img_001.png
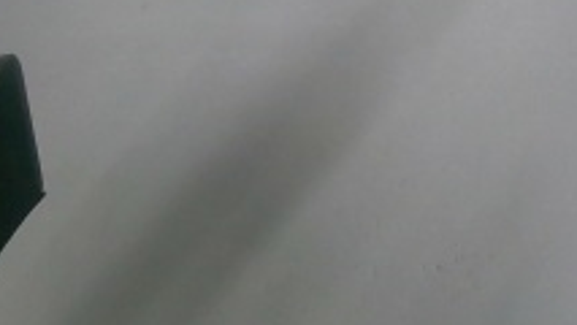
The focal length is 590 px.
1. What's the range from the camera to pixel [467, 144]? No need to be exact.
About 158 millimeters from the camera.
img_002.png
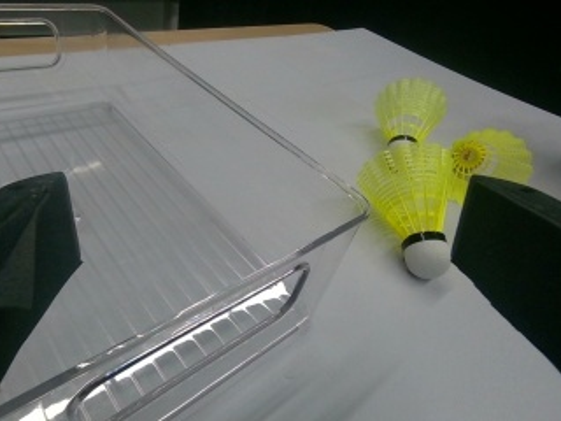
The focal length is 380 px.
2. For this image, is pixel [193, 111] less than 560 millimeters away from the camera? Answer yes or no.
Yes
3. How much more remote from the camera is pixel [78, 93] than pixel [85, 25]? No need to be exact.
39 millimeters farther.
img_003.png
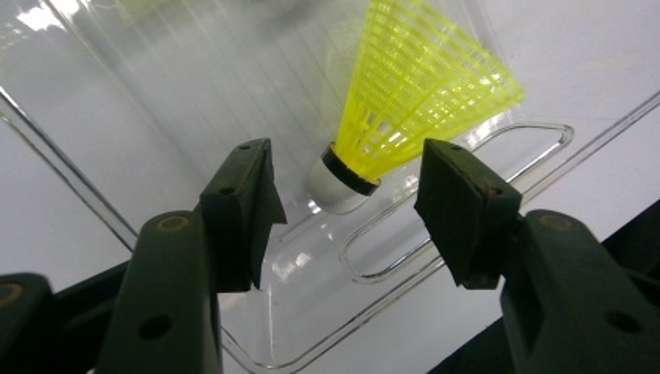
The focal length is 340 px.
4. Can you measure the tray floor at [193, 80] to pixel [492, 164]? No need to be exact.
They're about 153 millimeters apart.
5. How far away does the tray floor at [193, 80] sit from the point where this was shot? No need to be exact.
I'd say 137 millimeters.
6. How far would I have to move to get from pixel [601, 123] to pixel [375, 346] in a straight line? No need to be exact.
I'd say 182 millimeters.
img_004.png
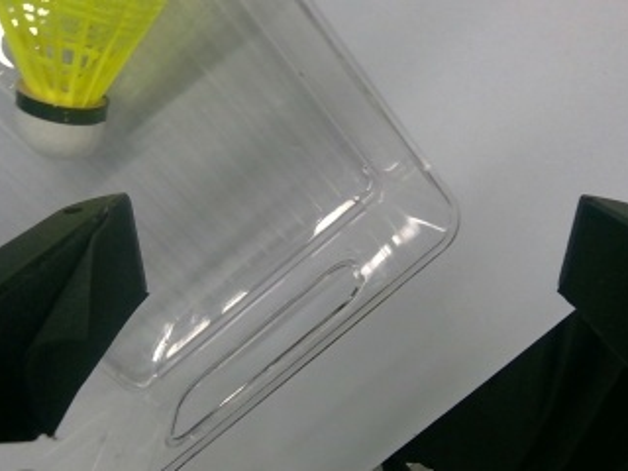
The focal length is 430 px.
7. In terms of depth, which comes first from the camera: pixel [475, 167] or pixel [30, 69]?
Pixel [30, 69], it seems.
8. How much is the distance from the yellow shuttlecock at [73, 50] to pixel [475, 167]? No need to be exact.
167 millimeters
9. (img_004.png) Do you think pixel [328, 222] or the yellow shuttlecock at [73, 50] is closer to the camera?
The nearer one is the yellow shuttlecock at [73, 50].
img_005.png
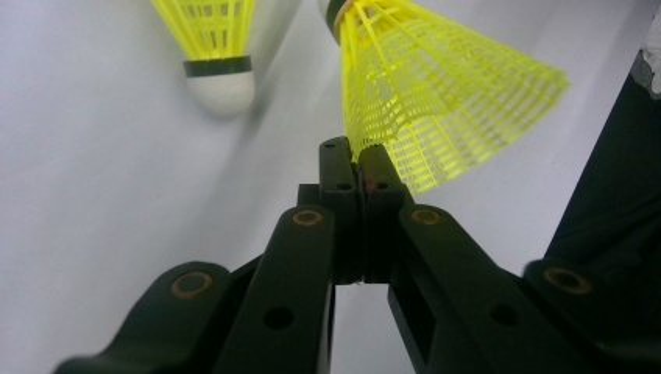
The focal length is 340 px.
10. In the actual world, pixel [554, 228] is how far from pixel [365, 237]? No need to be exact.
About 160 millimeters, straight-line.
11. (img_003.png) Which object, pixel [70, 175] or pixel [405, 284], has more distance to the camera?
I think pixel [405, 284].
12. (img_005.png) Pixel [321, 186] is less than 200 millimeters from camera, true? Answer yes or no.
Yes
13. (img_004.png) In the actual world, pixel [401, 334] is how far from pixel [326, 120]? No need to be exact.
Roughly 113 millimeters in a straight line.
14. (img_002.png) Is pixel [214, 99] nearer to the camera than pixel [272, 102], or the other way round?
Pixel [214, 99], by the look of it.
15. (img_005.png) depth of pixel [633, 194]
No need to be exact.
I'd estimate 251 millimeters.
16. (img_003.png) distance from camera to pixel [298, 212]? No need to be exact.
Pixel [298, 212] sits about 161 millimeters away.
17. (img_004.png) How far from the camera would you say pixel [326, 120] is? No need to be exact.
Approximately 184 millimeters.
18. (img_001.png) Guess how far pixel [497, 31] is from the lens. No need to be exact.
Roughly 154 millimeters.
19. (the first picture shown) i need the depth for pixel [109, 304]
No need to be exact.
The camera is 148 millimeters from pixel [109, 304].
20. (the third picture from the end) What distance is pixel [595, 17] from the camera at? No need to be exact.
Roughly 176 millimeters.
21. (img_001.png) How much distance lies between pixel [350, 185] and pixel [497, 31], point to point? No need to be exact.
57 millimeters or so.
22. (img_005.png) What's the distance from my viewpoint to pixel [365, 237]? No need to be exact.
Estimated at 88 millimeters.
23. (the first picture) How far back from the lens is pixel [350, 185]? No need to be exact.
Approximately 154 millimeters.
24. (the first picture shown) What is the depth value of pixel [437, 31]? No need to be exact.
150 millimeters.
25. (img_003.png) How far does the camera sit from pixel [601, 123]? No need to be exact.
193 millimeters or so.
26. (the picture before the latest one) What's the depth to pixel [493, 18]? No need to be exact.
About 183 millimeters.
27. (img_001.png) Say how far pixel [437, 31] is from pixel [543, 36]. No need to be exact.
Somewhere around 31 millimeters.
